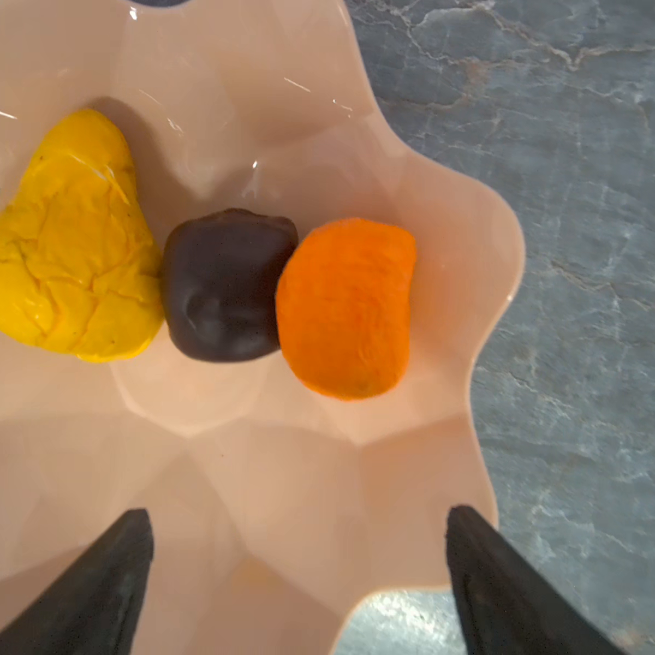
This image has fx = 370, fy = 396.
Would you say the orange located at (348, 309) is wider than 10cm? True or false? false
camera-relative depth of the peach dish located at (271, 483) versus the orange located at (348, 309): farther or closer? farther
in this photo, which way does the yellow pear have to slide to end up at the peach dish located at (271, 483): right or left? right
